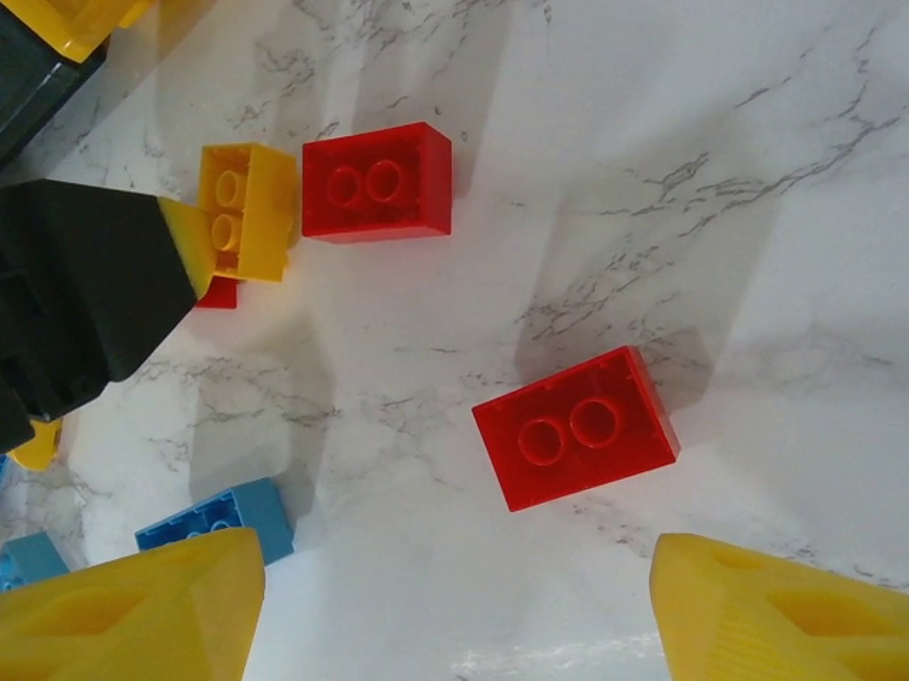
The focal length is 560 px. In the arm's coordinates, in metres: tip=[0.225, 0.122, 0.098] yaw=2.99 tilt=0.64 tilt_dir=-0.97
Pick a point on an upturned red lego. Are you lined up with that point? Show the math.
Upturned red lego: pixel (575, 426)
Spot straight below the gripper: (567, 483)
Error right in the image ≈ 0.002 m
Error up in the image ≈ 0.015 m
Image right, in the arm's axes = (cos(yaw), sin(yaw)) = (cos(2.99), sin(2.99)) = (-0.989, 0.151)
Image up, in the arm's axes = (-sin(yaw), cos(yaw)) = (-0.151, -0.989)
Move = error right · image right + error up · image up = 0.002 · (-0.989, 0.151) + 0.015 · (-0.151, -0.989) = (-0.004, -0.015) m
New position = tip + move = (0.225, 0.122) + (-0.004, -0.015) = (0.221, 0.107) m
Length of the move = √((-0.004)² + (-0.015)²) = 0.016 m
Lined up (within 0.02 m)? 0.016 < 0.02, so yes
